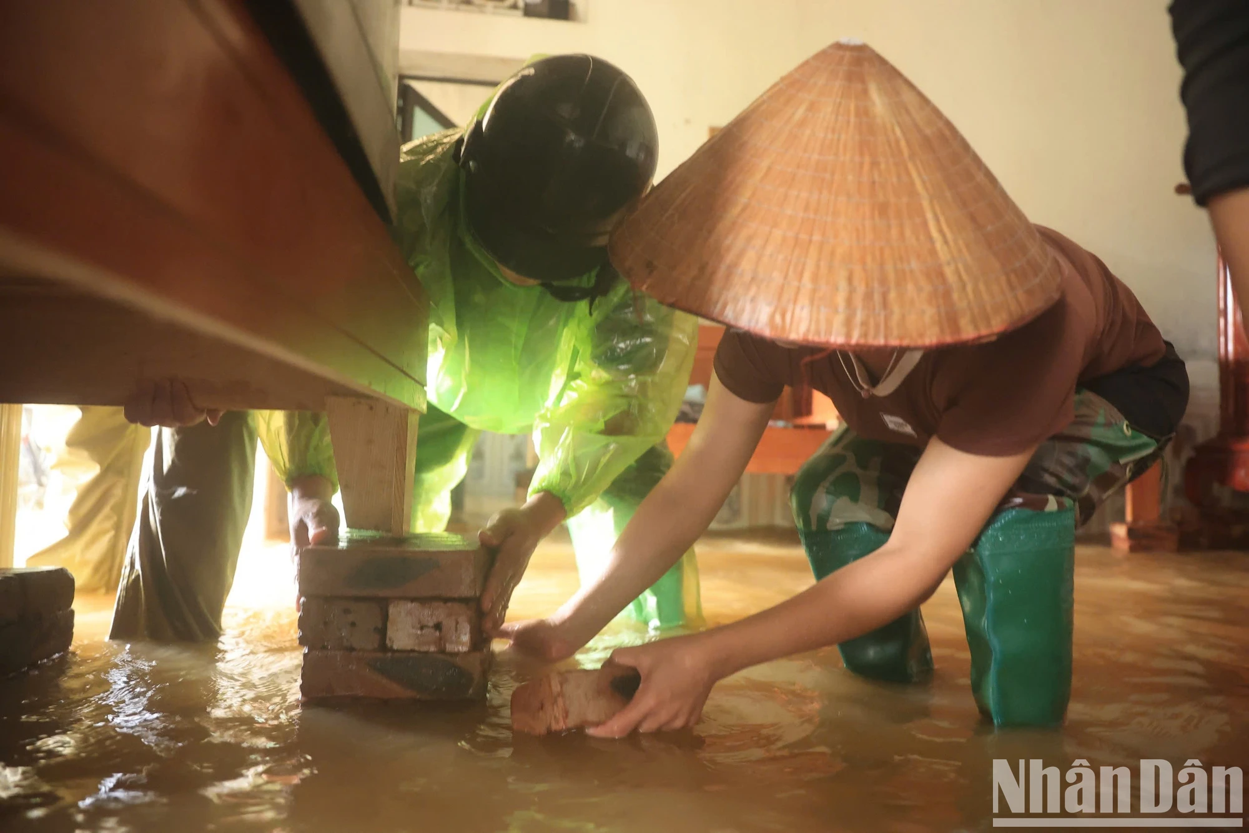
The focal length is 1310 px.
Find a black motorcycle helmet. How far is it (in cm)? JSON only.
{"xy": [558, 167], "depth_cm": 151.2}
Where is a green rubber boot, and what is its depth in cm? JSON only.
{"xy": [1019, 614], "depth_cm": 134.8}
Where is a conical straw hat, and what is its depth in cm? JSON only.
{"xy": [838, 221], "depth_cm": 108.6}
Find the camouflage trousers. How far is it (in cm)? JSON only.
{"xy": [993, 566], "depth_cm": 135.5}
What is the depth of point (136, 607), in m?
1.643
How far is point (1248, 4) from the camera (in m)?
0.912
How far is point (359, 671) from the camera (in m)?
1.348
